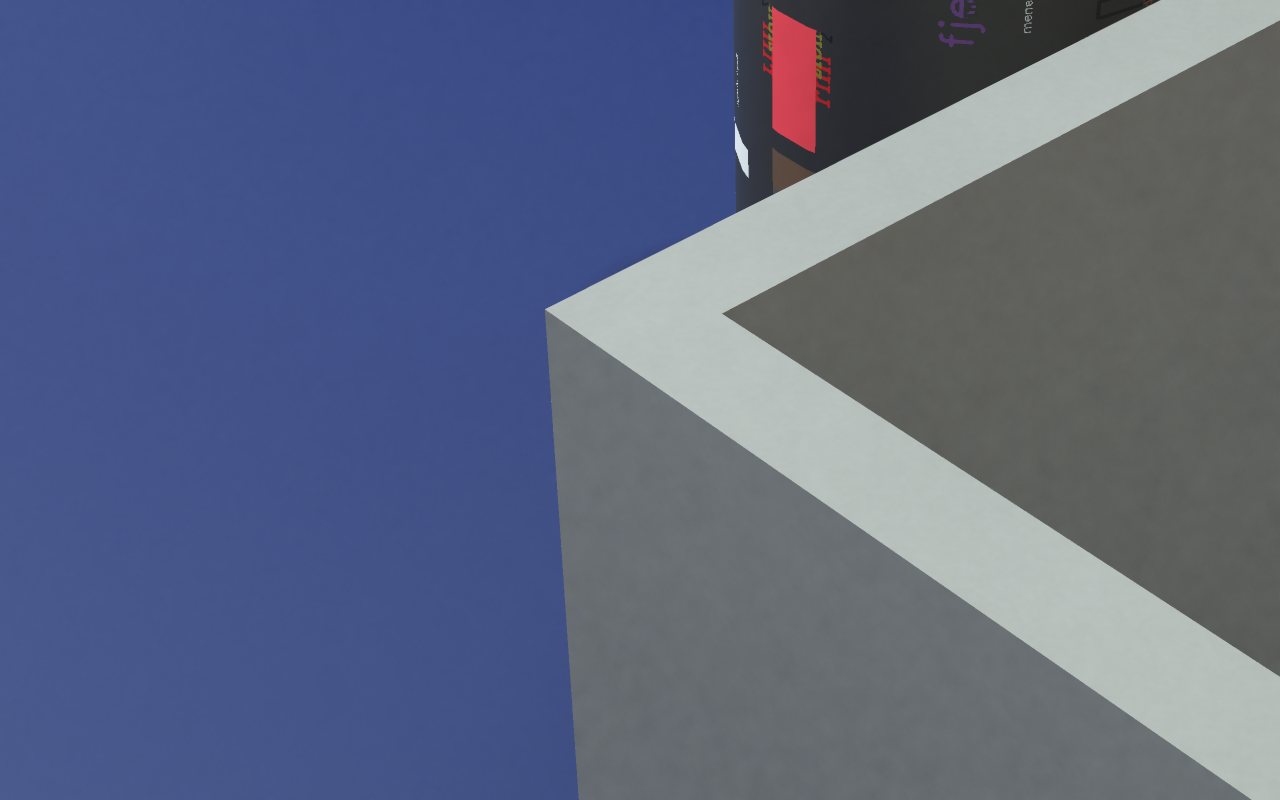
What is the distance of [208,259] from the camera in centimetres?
44.7

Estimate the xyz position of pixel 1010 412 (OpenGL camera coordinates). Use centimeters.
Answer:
(3.7, -0.1, -26.1)

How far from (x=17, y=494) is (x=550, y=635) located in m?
0.090

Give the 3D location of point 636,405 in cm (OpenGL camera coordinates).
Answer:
(0.0, 0.0, -22.0)

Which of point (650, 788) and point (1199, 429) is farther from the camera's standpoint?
point (1199, 429)

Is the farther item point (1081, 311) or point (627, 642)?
point (1081, 311)

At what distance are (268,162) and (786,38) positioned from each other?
0.586ft

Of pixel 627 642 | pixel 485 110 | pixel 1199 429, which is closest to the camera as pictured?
pixel 627 642

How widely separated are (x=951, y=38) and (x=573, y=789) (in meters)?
0.113

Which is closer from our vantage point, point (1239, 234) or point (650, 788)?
point (650, 788)

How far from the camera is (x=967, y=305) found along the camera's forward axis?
0.248 m

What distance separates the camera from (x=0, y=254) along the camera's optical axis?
0.451 m

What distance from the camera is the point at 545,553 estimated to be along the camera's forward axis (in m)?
0.383

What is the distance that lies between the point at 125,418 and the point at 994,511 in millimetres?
237

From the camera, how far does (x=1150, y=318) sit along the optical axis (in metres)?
0.271

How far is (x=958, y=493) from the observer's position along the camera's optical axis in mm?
203

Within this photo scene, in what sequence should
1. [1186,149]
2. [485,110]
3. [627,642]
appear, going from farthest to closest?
[485,110] → [1186,149] → [627,642]

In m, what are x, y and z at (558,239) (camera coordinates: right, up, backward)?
(-0.014, 0.028, -0.448)

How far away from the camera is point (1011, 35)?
0.300m

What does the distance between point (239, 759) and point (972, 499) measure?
0.569 feet

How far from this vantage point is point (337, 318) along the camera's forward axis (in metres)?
0.432

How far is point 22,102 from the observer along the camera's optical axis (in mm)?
491

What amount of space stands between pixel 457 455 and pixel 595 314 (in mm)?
180
